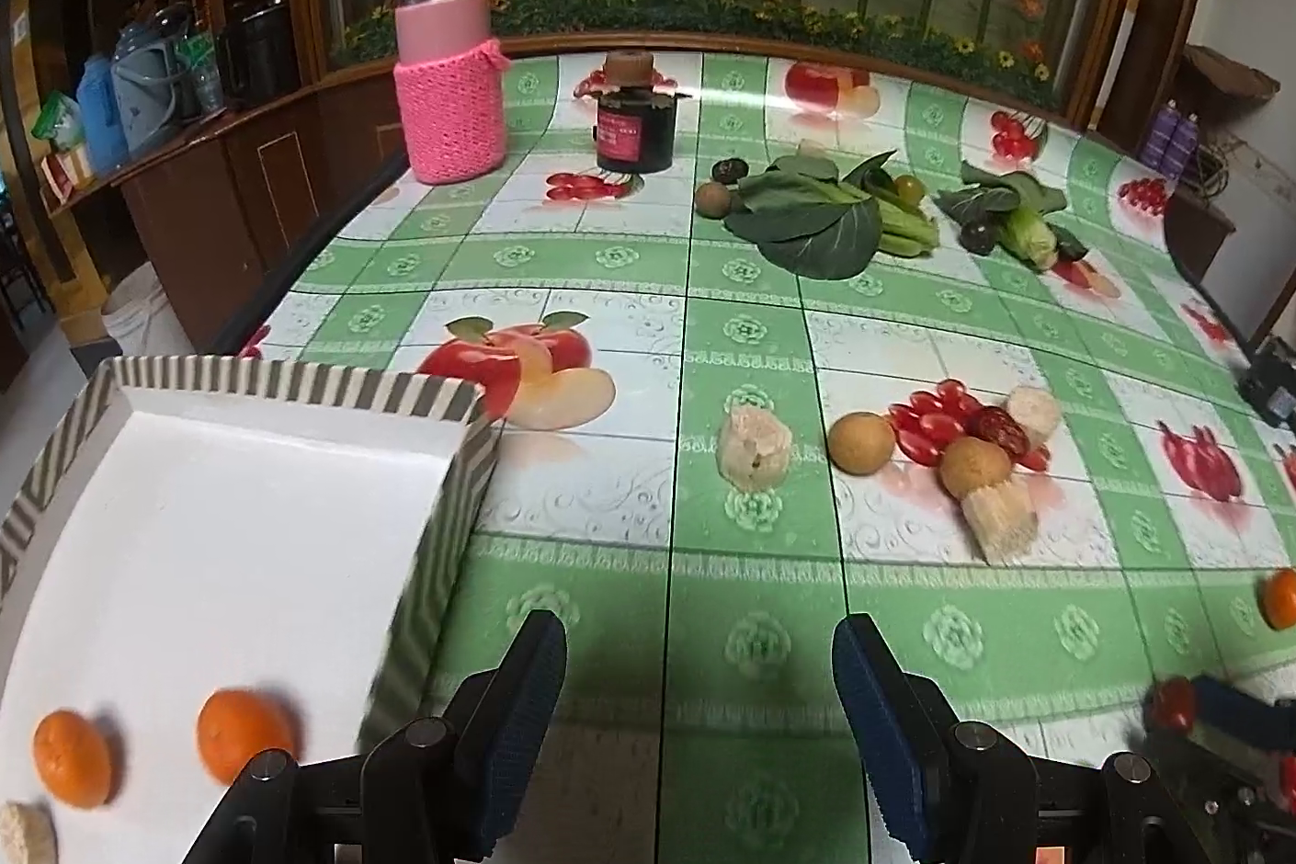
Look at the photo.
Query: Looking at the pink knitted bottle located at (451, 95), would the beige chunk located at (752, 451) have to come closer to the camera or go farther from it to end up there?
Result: farther
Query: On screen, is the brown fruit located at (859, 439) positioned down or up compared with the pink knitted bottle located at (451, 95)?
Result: down
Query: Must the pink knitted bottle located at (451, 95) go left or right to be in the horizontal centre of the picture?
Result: right
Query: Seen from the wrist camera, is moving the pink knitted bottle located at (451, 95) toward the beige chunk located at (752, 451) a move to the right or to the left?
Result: right
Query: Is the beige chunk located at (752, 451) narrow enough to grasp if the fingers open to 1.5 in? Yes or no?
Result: yes
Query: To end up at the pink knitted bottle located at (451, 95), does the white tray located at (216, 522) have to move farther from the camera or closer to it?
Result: farther
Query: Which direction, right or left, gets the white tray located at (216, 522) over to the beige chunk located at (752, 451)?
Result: right
